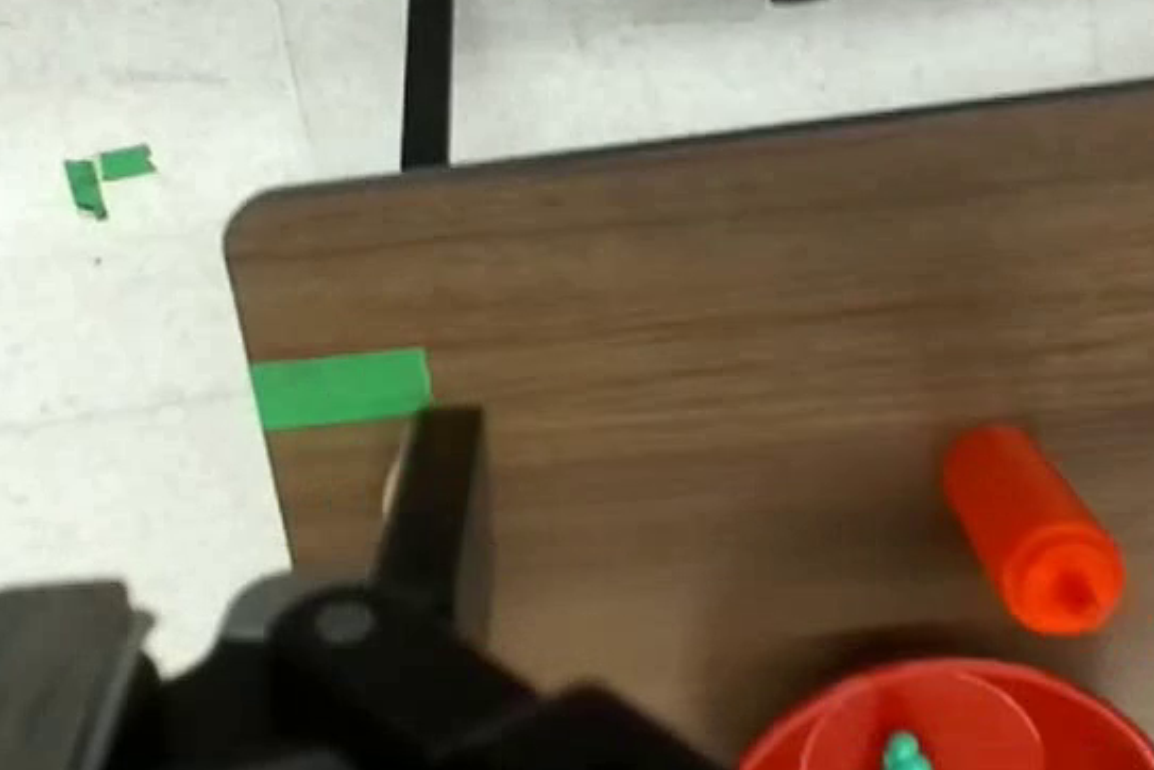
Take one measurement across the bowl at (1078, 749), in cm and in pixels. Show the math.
Physical span: about 12.4 cm
Edge pixels: (751, 746), (1129, 723)
Span in the image = sqrt((1129 - 751)^2 + (746 - 723)^2) = 379 px
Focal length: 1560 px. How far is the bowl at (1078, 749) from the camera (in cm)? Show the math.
Depth = focal length * physical span / span in the image = 1560 * 12.4 / 379 = 51.0 cm
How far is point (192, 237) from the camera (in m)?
1.286
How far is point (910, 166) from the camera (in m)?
0.505
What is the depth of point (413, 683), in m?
0.107
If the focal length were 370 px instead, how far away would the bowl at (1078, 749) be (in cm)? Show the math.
Depth = focal length * physical span / span in the image = 370 * 12.4 / 379 = 12.1 cm
